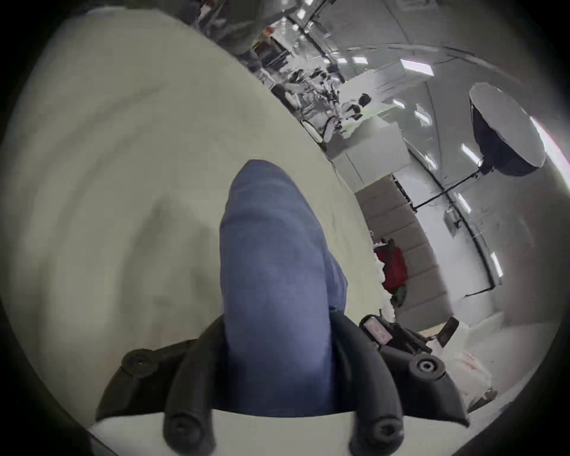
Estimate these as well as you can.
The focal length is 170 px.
Operator: Checking: how far is the spot at pixel [415, 153] from my camera right now?
a: 606.8cm
b: 916.1cm
Robot: a
Operator: How far is the spot at pixel [271, 102] from the spot at pixel [381, 154]?
a: 586.4cm
b: 1120.8cm
c: 306.8cm
Robot: c
Operator: Can you tell me which is farther away, the spot at pixel [381, 154] or the spot at pixel [271, 102]?
a: the spot at pixel [271, 102]
b: the spot at pixel [381, 154]
Robot: b
Operator: Between the spot at pixel [199, 92] and the spot at pixel [199, 240], which is at greater depth?
a: the spot at pixel [199, 240]
b: the spot at pixel [199, 92]
Robot: b
Operator: How far off is the spot at pixel [416, 237] from whoever took this picture?
a: 83.6cm
b: 50.0cm
c: 30.0cm
Robot: a
